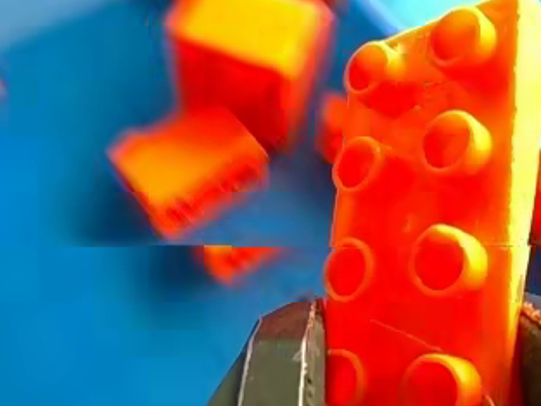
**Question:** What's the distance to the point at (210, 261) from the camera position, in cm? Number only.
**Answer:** 16.5

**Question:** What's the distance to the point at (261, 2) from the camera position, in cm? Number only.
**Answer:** 16.7

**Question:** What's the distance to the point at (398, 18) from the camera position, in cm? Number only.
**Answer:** 19.8

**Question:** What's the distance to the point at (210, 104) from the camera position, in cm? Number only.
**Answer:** 17.3

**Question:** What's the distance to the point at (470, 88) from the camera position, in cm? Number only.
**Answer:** 9.2

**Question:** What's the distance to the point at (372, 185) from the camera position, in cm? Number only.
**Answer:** 9.5

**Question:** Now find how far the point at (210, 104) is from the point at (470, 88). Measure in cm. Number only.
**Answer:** 9.1

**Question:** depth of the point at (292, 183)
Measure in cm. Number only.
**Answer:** 17.6

